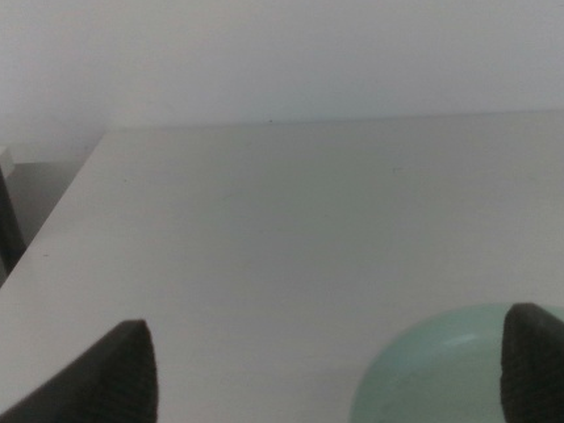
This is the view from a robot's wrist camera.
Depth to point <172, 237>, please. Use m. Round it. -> 0.45 m, roughly.
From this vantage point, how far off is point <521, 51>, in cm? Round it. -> That's 58 cm.
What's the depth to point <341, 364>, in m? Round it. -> The camera is 0.33 m from point <341, 364>.
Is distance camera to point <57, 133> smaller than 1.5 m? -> yes
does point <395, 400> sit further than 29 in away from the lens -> no
